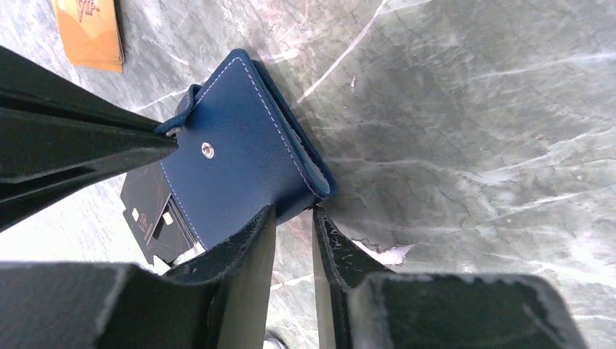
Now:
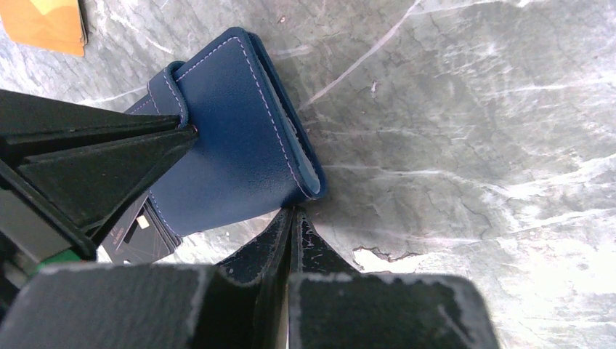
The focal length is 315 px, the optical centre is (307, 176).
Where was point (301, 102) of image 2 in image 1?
[292, 101]
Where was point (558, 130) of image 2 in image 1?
[522, 114]
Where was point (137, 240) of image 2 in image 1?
[164, 235]
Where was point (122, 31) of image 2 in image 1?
[150, 49]
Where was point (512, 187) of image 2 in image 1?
[485, 173]
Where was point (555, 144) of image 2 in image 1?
[521, 128]
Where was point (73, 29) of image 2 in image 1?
[113, 50]
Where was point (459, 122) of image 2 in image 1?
[430, 111]
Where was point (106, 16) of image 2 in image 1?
[138, 37]
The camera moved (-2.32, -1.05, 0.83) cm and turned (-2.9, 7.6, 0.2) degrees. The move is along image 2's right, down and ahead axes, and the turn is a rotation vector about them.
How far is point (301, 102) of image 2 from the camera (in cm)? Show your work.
In image 1: (292, 101)
Lens distortion: small
Without the rotation = (292, 101) rotated by (2.9, -7.6, -0.2) degrees = (249, 83)
Disparity in x = 249 - 301 = -52 px
Pixels from centre = 249 - 307 = -58 px
Depth = (focal length × move right - pixels from centre × move ahead) / disparity = (315 × (-2.32) - (-58) × 0.83) / (-52) = (-730.8 - (-48.14)) / (-52) = -682.66 / (-52) = 13.1 cm
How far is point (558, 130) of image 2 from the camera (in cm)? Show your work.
In image 1: (522, 114)
Lens distortion: small
Without the rotation = (522, 114) rotated by (2.9, -7.6, -0.2) degrees = (467, 102)
Disparity in x = 467 - 558 = -91 px
Pixels from centre = 467 - 307 = 160 px
Depth = (focal length × move right - pixels from centre × move ahead) / disparity = (315 × (-2.32) - 160 × 0.83) / (-91) = (-730.8 - 132.8) / (-91) = -863.6 / (-91) = 9.5 cm
